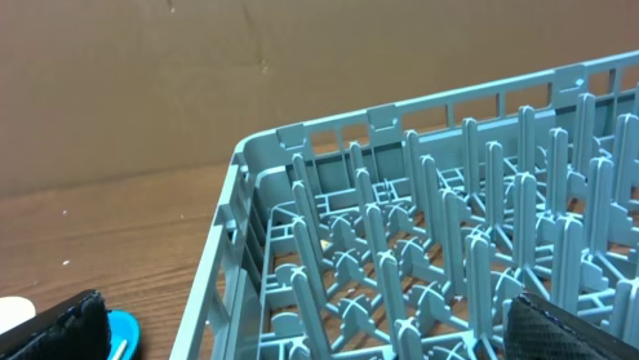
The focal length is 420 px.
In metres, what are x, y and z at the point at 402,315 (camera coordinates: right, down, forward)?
(0.049, 0.081, 0.257)

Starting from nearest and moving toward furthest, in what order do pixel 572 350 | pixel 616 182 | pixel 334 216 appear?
pixel 572 350 < pixel 616 182 < pixel 334 216

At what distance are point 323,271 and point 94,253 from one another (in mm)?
299

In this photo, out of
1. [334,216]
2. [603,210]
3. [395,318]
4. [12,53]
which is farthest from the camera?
[12,53]

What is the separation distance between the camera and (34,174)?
2.336ft

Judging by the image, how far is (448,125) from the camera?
1.425 ft

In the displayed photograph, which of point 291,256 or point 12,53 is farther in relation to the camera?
point 12,53

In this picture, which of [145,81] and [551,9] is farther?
[145,81]

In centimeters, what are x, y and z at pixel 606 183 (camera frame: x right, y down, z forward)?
(19.7, 0.2, 29.3)

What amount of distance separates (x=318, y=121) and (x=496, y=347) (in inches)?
9.97

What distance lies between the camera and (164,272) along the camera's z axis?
435 millimetres

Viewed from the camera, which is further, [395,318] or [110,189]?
[110,189]

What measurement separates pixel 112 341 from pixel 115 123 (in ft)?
1.331

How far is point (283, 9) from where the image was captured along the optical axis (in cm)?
54.4

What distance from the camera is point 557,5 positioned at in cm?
52.3

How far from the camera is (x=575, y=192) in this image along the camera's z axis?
1.264 feet

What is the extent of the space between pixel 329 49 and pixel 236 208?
31.5 cm

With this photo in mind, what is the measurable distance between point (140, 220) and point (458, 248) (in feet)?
1.371

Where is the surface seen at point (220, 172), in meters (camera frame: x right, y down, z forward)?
(-0.151, -0.012, 0.633)

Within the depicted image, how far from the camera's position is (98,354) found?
9.1 centimetres

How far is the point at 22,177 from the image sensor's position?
71.8 centimetres

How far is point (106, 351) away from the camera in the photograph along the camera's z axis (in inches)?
3.77

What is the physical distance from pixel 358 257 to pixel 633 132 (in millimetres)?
238
